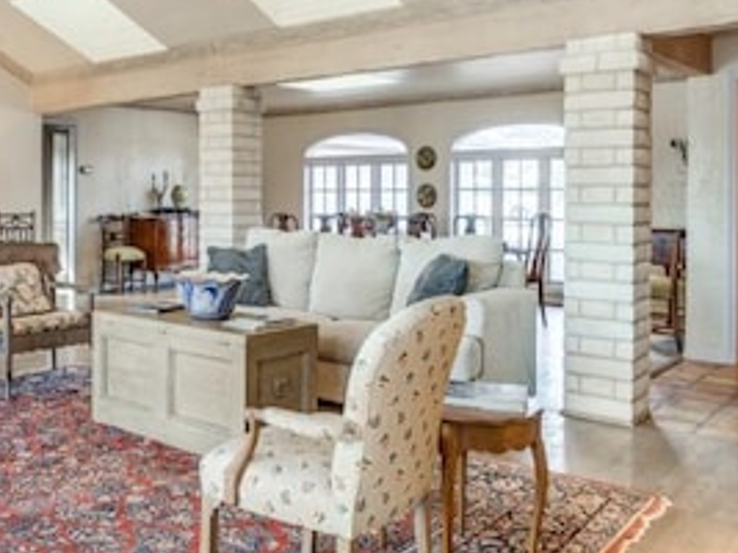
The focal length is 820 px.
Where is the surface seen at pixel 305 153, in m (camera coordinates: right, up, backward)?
(-1.08, 1.98, -12.94)

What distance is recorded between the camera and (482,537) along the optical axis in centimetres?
335

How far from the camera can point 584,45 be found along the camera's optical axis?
5.17m

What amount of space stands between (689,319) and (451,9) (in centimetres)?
334

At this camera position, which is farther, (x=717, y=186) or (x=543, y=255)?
(x=543, y=255)

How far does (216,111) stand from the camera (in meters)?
6.99

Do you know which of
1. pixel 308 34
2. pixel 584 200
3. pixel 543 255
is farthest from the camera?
pixel 543 255

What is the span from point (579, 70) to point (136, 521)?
12.1 feet

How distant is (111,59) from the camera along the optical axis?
7.62 metres

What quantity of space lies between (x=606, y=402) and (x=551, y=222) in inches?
236

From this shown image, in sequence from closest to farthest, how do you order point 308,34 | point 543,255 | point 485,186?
point 308,34, point 543,255, point 485,186

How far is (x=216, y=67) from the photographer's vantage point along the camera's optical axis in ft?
22.7

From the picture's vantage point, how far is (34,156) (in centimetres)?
862

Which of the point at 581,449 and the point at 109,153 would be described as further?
the point at 109,153

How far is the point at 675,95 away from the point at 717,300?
2.30m

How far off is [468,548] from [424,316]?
1.25 metres

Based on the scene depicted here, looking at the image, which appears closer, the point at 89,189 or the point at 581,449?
the point at 581,449

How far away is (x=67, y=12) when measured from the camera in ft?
23.7

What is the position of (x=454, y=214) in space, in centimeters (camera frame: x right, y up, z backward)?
(109, 90, -1178)

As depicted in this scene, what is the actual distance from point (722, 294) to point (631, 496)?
11.8 ft

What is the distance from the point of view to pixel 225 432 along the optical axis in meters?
3.94

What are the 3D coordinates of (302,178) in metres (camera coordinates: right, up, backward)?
(-1.13, 1.59, -13.04)

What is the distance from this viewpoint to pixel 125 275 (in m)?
10.5
